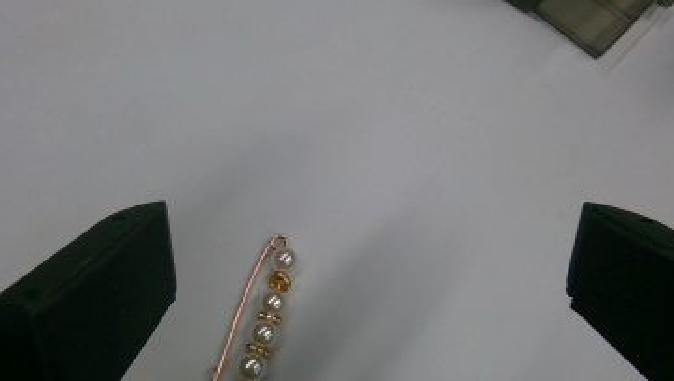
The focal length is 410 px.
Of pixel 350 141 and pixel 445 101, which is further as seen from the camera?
pixel 445 101

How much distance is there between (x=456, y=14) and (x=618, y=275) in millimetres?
270

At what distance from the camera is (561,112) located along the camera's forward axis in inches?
10.48

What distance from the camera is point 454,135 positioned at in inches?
9.51

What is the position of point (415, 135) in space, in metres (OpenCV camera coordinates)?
(0.046, -0.032, 0.237)

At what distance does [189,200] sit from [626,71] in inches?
12.56

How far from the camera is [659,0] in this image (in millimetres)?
334

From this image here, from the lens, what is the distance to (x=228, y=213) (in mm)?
194

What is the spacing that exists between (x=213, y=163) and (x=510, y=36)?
234mm

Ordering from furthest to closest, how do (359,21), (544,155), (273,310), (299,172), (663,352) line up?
(359,21) → (544,155) → (299,172) → (273,310) → (663,352)

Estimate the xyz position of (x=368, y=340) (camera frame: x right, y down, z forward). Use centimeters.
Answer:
(1.4, 6.5, 17.6)

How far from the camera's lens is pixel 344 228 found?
20.0 centimetres

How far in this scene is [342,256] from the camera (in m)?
0.193

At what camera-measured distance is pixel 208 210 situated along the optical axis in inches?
7.62

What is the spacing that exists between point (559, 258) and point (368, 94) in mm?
139

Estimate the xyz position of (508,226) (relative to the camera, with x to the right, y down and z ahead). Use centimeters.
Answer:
(9.1, 1.9, 21.6)

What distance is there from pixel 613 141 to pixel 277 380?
9.85 inches

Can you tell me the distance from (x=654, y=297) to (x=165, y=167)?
0.194 meters

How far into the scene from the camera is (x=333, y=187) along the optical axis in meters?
0.210

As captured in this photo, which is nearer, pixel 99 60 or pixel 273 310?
pixel 273 310

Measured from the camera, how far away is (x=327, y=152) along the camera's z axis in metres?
0.221

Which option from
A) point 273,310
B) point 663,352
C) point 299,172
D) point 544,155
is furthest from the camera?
point 544,155

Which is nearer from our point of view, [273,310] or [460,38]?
[273,310]
